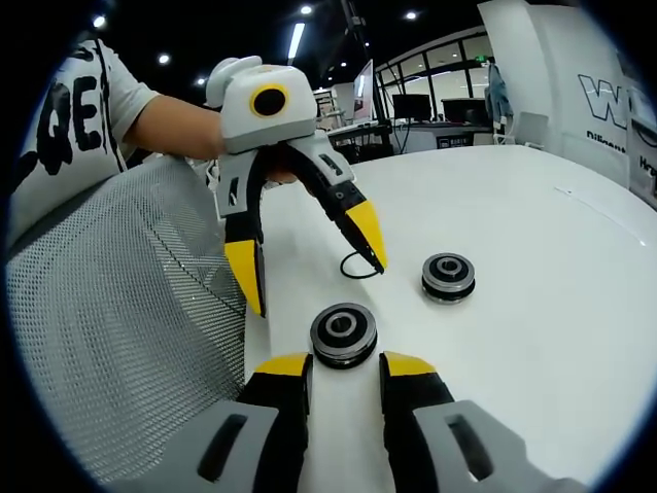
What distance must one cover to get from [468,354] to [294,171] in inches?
7.67

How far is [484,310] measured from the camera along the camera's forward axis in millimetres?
124

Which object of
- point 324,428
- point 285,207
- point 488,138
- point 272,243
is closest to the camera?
point 324,428

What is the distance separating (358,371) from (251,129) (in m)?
0.181

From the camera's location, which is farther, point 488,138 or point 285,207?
point 488,138

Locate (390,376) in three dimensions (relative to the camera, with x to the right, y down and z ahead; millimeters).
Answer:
(25, 53, 75)

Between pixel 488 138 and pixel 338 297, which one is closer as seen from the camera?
pixel 338 297

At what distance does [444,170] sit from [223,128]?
45.3 cm

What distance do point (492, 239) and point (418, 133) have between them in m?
2.123

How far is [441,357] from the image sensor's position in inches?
4.24

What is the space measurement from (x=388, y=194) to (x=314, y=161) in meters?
0.223

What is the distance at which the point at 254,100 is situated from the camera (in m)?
0.119

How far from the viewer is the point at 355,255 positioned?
223 mm

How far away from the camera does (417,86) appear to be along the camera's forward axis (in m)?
3.092

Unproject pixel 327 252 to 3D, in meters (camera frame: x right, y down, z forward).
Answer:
(-0.001, 0.007, 0.240)

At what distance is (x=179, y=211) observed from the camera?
0.215 metres

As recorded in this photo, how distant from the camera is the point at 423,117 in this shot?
7.015ft

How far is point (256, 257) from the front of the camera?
0.133 meters

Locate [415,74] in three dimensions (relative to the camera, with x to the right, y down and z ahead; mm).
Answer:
(1602, -3317, 2954)

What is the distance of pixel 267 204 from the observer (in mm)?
465

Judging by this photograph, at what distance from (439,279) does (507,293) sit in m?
0.064

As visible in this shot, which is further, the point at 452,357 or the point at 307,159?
the point at 307,159

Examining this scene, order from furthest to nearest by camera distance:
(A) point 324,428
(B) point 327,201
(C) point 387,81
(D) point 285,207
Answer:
(C) point 387,81
(D) point 285,207
(B) point 327,201
(A) point 324,428
